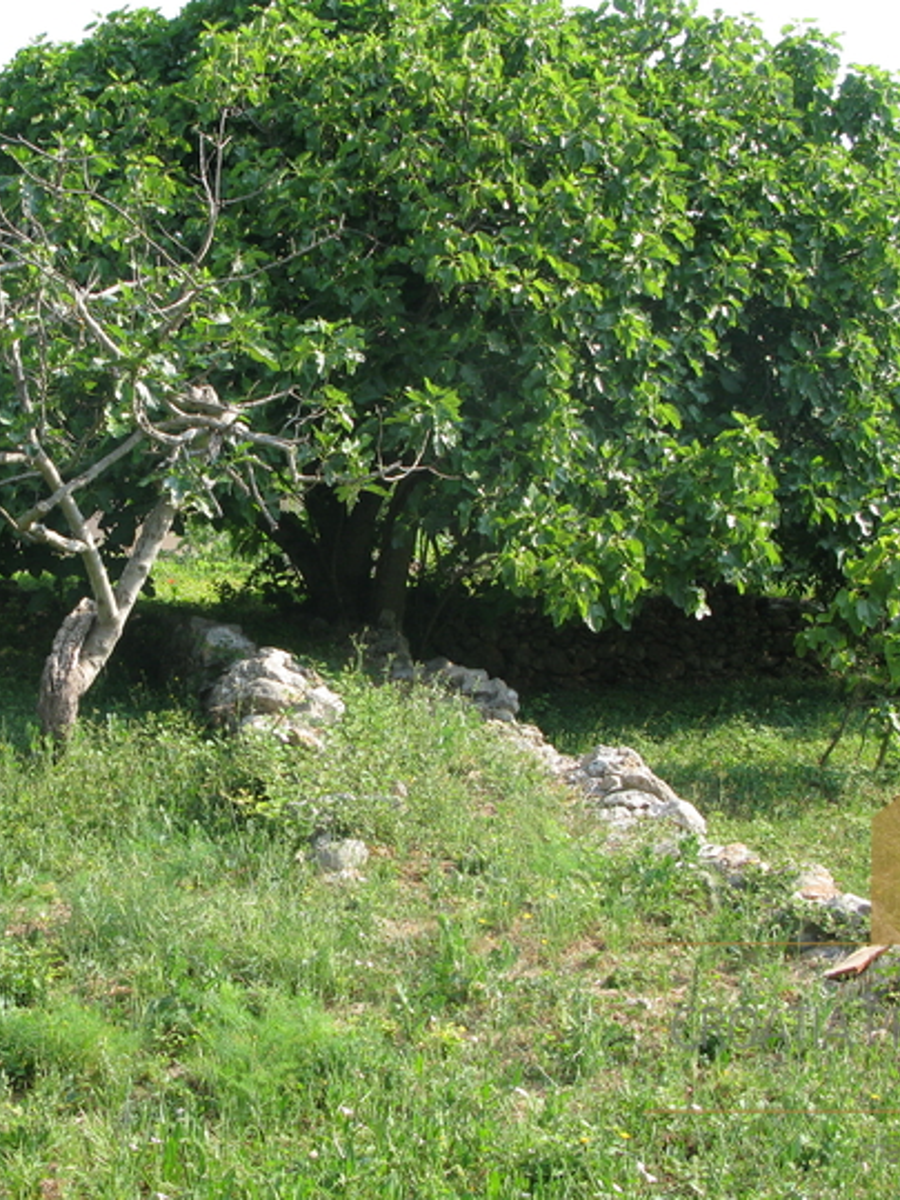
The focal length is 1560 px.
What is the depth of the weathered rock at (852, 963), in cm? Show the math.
Endpoints: (829, 980), (886, 945)
Real size ≈ 20.5 cm
Size in pixels = √((886 − 829)² + (980 − 945)²) = 67 px
Depth = focal length × real size / size in pixels = 1560 × 20.5 / 67 = 477.3 cm
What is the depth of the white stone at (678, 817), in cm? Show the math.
Endpoints: (650, 808), (706, 833)
Real size ≈ 27.3 cm
Size in pixels = √((706 − 650)² + (833 − 808)²) = 61 px
Depth = focal length × real size / size in pixels = 1560 × 27.3 / 61 = 698.2 cm
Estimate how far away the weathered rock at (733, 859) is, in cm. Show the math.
Endpoints: (698, 862), (762, 860)
Real size ≈ 24.6 cm
Size in pixels = √((762 − 698)² + (862 − 860)²) = 64 px
Depth = focal length × real size / size in pixels = 1560 × 24.6 / 64 = 599.6 cm
